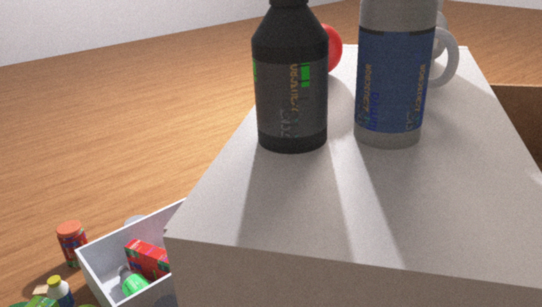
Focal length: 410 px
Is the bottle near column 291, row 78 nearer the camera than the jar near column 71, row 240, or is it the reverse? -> The bottle.
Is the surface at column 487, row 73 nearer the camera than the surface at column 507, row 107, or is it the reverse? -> The surface at column 507, row 107.
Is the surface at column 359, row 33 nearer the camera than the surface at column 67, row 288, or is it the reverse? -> The surface at column 359, row 33.
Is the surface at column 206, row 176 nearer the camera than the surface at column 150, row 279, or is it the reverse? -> The surface at column 206, row 176.
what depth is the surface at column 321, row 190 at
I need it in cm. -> ~28.9 centimeters.
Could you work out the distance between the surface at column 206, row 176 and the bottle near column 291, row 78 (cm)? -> ~9.7 centimeters.
